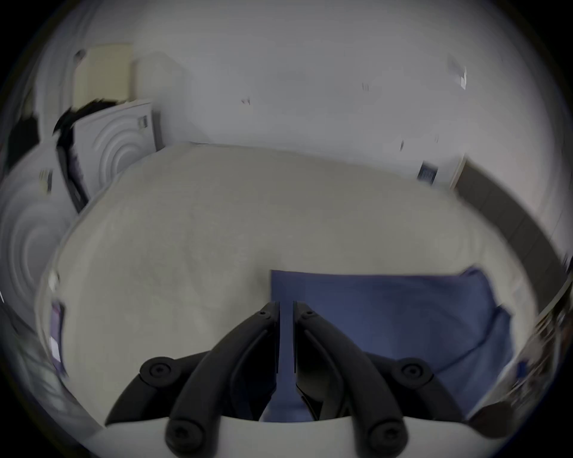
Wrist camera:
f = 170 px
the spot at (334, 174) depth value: 498 mm.
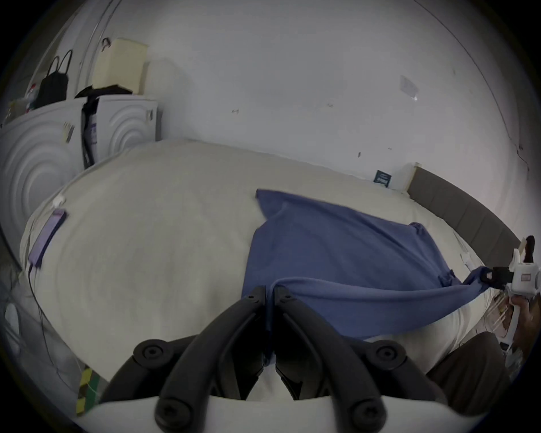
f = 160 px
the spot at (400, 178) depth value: 1158 mm.
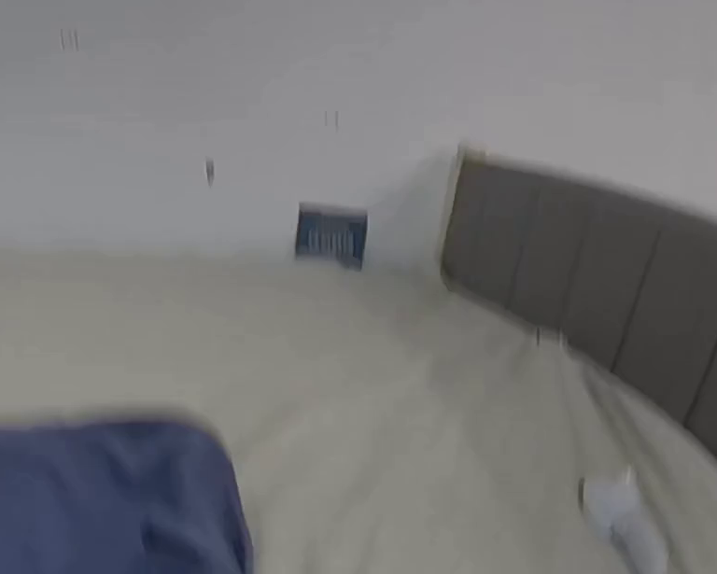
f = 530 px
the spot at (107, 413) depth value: 429 mm.
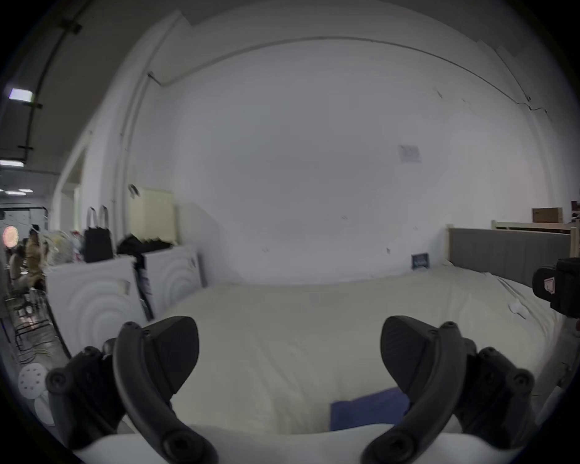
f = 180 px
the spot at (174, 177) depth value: 1551 mm.
